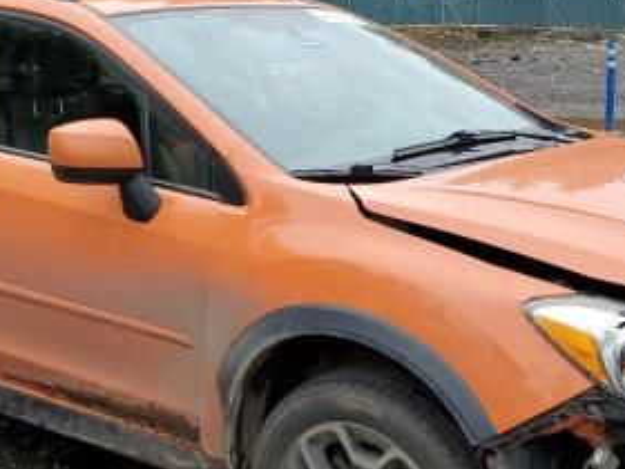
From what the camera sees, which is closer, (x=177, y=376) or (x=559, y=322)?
(x=559, y=322)

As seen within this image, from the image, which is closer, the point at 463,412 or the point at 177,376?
the point at 463,412

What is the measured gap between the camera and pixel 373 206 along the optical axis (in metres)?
3.03

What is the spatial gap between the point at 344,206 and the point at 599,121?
1374 cm

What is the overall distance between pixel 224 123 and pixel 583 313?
1.24m

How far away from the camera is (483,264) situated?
280 cm

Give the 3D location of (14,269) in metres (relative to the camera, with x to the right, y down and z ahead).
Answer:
(-0.95, 0.11, 3.74)

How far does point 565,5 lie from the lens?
5312 centimetres

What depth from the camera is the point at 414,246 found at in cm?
290

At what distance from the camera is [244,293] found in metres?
3.16

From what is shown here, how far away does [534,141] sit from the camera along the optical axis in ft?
12.9

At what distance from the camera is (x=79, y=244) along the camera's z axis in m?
3.55

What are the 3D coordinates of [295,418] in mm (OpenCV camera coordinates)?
(-43, 478, 3047)

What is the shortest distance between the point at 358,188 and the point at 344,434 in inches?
25.4

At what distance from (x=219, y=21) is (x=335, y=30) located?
0.51 metres

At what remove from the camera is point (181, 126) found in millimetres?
3412

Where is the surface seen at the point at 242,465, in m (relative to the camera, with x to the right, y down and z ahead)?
(-0.20, 0.65, 3.31)

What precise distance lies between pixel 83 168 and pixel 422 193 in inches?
36.3

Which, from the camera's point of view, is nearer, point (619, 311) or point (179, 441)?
point (619, 311)

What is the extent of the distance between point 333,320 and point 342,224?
26cm

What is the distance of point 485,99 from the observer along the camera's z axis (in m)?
4.36
